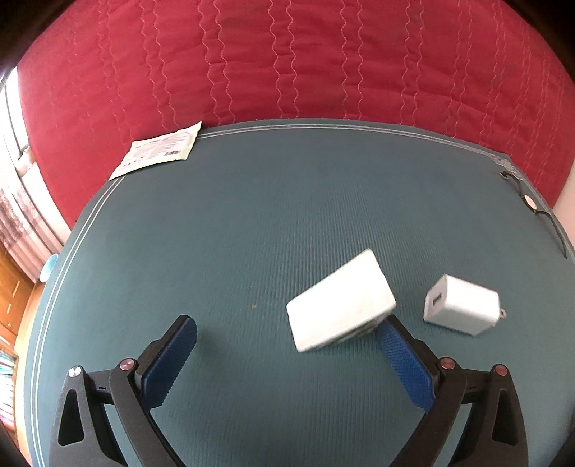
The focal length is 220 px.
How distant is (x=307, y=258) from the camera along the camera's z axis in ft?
0.475

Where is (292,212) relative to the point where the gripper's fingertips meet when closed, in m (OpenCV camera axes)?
(0.004, -0.065, 0.041)

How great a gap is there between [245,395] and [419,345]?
87 mm

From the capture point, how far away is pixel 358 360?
0.104 meters

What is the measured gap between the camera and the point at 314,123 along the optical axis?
282mm

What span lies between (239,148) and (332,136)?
0.119 m

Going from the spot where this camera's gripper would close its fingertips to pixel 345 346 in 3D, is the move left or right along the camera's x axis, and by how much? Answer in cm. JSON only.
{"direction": "right", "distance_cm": 3.1}

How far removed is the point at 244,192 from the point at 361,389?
17.5 centimetres

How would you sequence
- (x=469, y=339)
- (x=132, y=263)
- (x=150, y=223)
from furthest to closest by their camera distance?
(x=150, y=223) → (x=132, y=263) → (x=469, y=339)

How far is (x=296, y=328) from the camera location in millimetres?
115

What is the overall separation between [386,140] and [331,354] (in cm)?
26.9

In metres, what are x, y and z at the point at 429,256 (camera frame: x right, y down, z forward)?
(0.105, 0.003, 0.140)

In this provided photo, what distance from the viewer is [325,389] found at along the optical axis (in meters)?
0.096

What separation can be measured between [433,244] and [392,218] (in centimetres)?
4.0

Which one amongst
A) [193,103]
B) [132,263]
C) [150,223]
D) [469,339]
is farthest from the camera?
[193,103]

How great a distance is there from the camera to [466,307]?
8.5 centimetres

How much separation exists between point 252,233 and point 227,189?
0.065 metres

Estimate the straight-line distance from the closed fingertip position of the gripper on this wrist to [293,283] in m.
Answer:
0.016

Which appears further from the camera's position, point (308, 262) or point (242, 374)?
point (308, 262)

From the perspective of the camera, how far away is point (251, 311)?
125 millimetres

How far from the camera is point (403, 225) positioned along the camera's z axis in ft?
0.522

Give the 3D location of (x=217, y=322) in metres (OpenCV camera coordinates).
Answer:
(-0.042, 0.042, 0.121)

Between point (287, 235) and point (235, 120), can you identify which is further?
point (235, 120)

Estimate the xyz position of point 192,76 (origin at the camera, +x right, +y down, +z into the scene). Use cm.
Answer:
(-14.5, -26.5, 23.2)

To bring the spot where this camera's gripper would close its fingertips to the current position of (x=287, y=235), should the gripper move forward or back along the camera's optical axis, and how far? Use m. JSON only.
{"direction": "forward", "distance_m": 0.027}

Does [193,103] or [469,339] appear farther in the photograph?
[193,103]

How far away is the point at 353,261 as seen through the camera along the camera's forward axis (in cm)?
10.1
